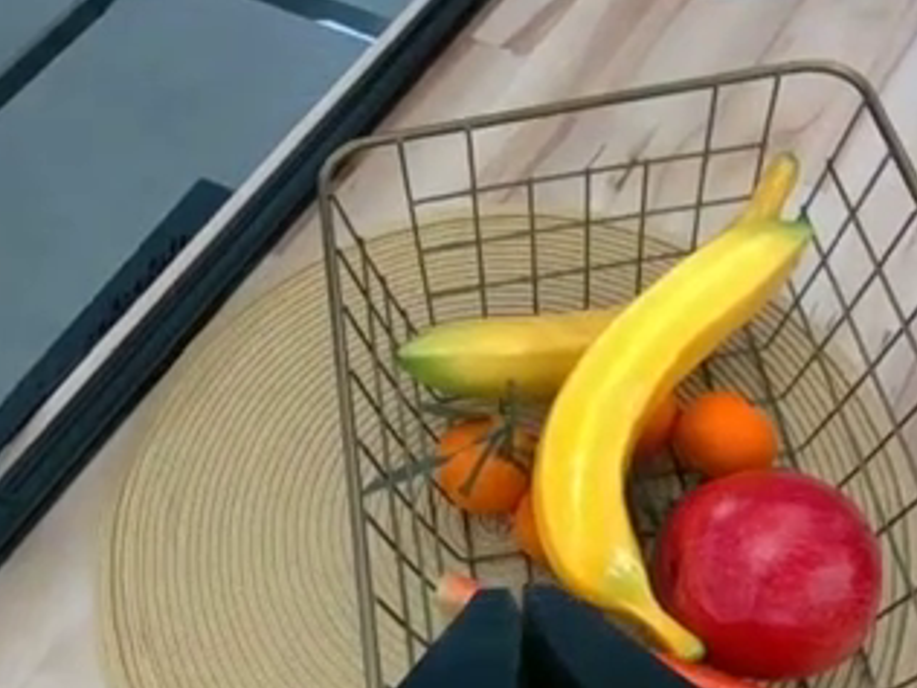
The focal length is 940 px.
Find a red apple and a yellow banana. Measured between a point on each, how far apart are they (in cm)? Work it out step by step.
Red apple: at (770, 561), depth ≈ 33.7 cm
Yellow banana: at (712, 294), depth ≈ 38.5 cm
Offset across the image ≈ 10.5 cm
Depth offset = 38.5 − 33.7 = 4.8 cm
Straight-line distance = √(offset across the image² + depth offset²) = √(10.5² + 4.8²) = 11.5 cm
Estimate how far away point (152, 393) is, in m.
0.484
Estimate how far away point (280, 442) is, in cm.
46.2
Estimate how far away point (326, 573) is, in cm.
42.7
